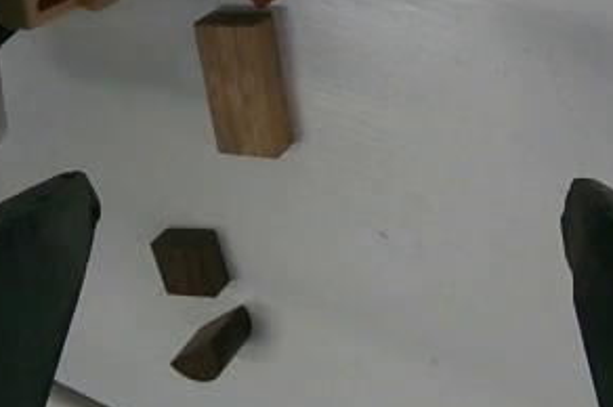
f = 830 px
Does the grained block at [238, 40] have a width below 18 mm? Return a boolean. False
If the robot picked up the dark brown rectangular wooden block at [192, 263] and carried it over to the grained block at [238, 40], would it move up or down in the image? up
